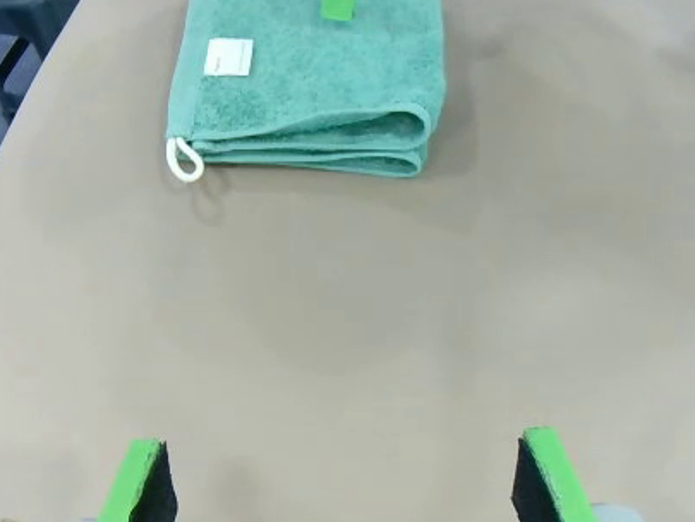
Which has the larger depth value, the spot at (570, 186) or the spot at (503, 412)? Answer: the spot at (570, 186)
Which has the larger depth value, the spot at (671, 78) or the spot at (193, 485)? Answer: the spot at (671, 78)
Which has the larger depth value, the spot at (330, 282) or the spot at (498, 515)? Answer: the spot at (330, 282)
How far back from the lens is the spot at (345, 43)? Round it. Answer: approx. 42 centimeters
